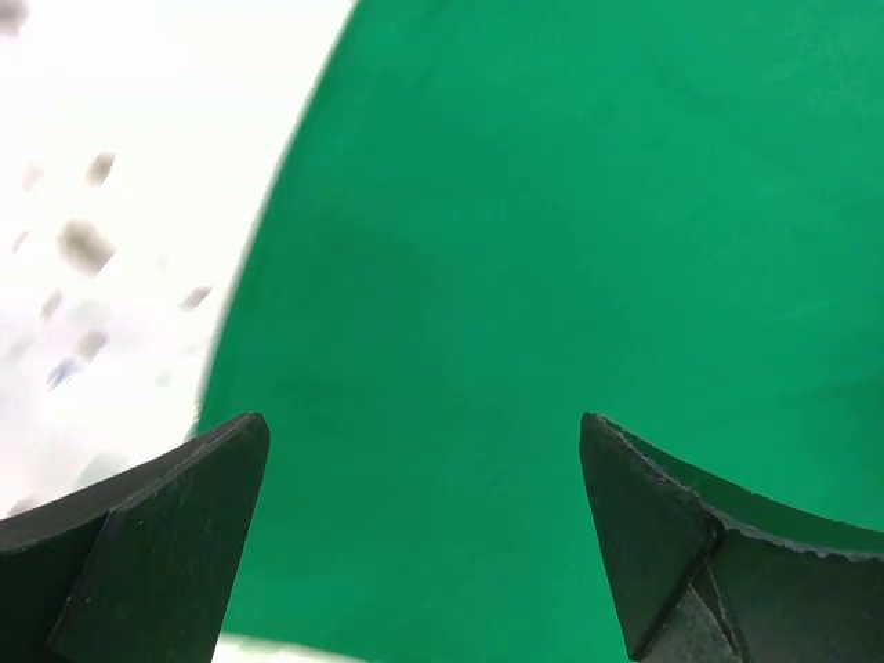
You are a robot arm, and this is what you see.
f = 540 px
Is the gripper pointing at the green cloth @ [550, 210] tightly enough, meaning within 4 centimeters? (Y/N) Answer: N
would 30 centimeters of forward travel leave the gripper short of the green cloth
(Y/N) Answer: N
